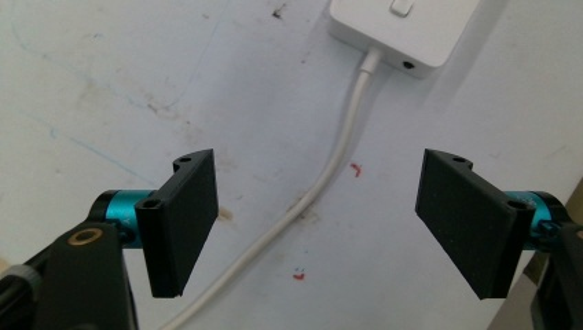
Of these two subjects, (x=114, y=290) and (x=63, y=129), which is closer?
(x=114, y=290)

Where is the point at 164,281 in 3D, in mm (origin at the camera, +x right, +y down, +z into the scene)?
(-33, 30, 77)

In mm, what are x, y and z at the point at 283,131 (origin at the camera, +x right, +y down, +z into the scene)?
(-6, -27, 236)

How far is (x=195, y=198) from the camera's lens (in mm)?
93

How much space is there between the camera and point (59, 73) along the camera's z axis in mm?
253

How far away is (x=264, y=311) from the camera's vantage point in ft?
0.800

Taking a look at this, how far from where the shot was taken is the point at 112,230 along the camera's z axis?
0.068 meters

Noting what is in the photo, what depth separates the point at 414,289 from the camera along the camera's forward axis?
0.231 metres

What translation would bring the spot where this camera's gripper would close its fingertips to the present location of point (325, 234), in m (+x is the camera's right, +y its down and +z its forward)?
(0.017, 0.053, 0.125)

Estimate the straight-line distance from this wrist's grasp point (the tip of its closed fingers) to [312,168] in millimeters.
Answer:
124

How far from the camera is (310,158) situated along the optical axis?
0.772ft

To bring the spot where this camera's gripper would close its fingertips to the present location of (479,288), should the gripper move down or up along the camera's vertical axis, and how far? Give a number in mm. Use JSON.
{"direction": "down", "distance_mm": 32}

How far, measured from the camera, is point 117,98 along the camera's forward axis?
0.817ft

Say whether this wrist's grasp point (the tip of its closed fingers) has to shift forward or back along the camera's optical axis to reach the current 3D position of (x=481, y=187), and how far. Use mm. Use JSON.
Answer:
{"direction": "back", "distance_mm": 31}

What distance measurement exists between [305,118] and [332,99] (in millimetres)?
25

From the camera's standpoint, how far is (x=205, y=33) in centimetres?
24.0

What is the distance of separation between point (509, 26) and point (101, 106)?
0.327m

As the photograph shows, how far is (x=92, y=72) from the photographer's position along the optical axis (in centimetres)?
25.0

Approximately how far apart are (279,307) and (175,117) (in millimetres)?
177

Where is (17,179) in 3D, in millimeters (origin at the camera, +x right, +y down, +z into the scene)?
(-242, 13, 261)

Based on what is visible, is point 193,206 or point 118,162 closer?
point 193,206

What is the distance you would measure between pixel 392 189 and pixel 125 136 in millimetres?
222

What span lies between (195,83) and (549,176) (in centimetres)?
27.9

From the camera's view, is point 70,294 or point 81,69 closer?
point 70,294

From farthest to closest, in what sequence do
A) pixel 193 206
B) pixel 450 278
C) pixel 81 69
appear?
pixel 81 69 → pixel 450 278 → pixel 193 206

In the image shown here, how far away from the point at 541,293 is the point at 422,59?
0.163 m

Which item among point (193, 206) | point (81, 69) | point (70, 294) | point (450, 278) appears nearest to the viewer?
point (70, 294)
